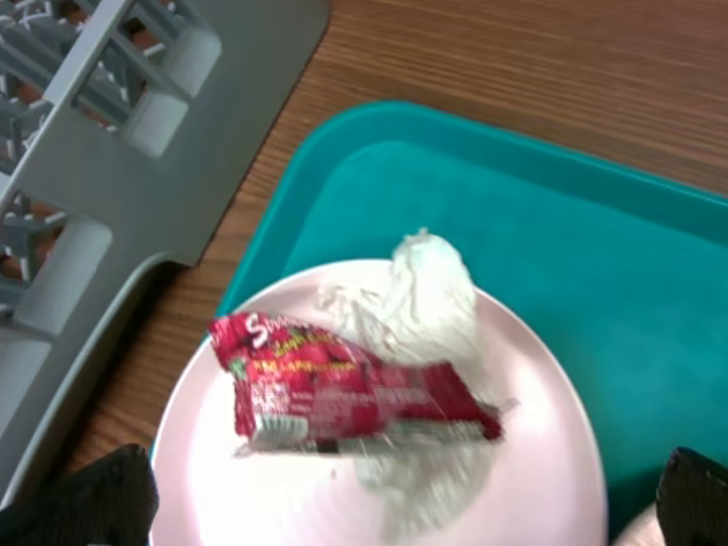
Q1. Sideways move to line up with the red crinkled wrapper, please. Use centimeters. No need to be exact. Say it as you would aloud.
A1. Left three centimetres

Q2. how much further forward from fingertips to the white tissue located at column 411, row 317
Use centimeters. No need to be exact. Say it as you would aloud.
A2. Thirteen centimetres

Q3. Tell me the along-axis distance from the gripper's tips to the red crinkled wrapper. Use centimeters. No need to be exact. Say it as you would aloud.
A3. Nine centimetres

